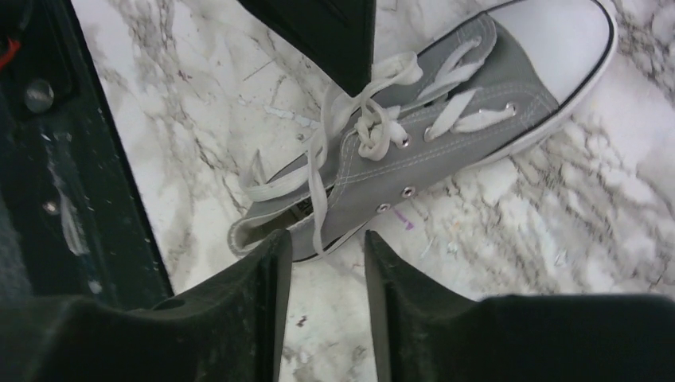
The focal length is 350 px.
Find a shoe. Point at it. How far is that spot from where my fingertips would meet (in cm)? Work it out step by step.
Where the fingertips would meet: pixel (327, 237), depth ~ 14.9 cm
Shoe: pixel (465, 101), depth ~ 18.5 cm
Ahead = object depth - fingertip depth = 18.5 - 14.9 = 3.6 cm
Right of the fingertips ~ 7.3 cm
Down from the fingertips ~ -6.8 cm
Distance = sqrt(ahead**2 + right**2 + down**2) = sqrt(3.6**2 + 7.3**2 + (-6.8)**2) = 10.6 cm
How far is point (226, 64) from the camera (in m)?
0.279
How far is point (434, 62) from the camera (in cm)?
21.5
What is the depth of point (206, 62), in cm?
28.3
